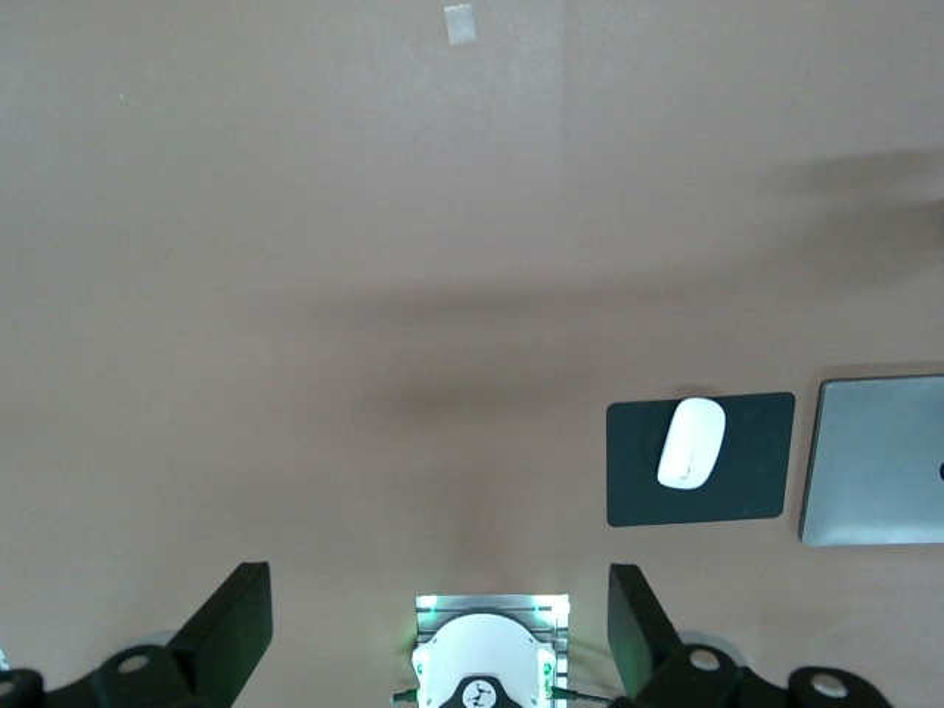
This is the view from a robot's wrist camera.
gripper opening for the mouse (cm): 6.1
